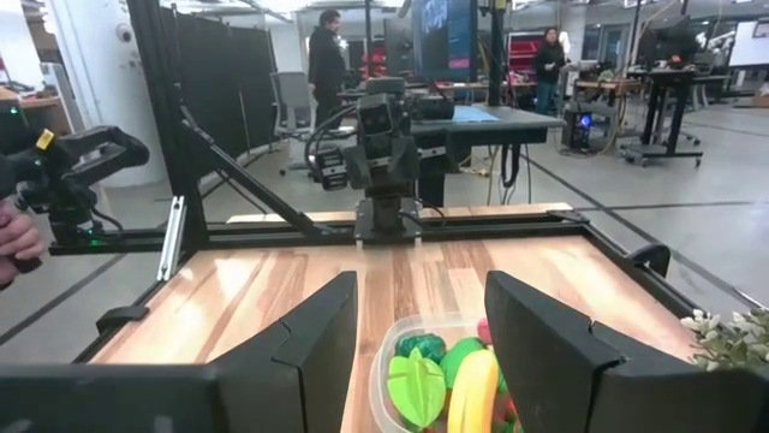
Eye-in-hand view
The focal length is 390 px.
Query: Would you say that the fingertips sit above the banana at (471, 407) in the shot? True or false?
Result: true
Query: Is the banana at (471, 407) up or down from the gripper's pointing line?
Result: down
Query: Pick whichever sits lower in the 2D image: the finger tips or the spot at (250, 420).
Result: the spot at (250, 420)
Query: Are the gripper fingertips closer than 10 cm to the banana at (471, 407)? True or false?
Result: false
